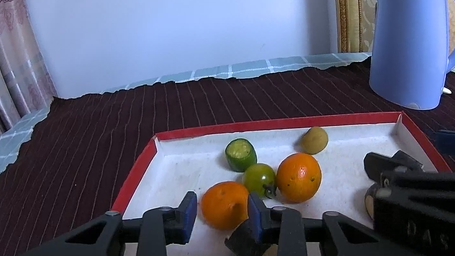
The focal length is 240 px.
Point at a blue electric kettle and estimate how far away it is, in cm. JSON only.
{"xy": [411, 62], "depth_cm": 27.2}
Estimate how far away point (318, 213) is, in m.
0.197
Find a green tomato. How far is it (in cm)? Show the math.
Location: (259, 175)
Edge pixels: (242, 180), (275, 180)
Apparent size = 275 - 242 = 33 px
Physical size ≈ 2.9 cm
Distance = focal length × physical size / apparent size = 240 × 2.9 / 33 = 21.1 cm
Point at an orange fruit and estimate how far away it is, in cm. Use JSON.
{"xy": [298, 174], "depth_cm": 19.4}
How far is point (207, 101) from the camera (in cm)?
41.7
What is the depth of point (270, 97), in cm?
39.2
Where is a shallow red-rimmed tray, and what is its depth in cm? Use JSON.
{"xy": [180, 161], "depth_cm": 28.9}
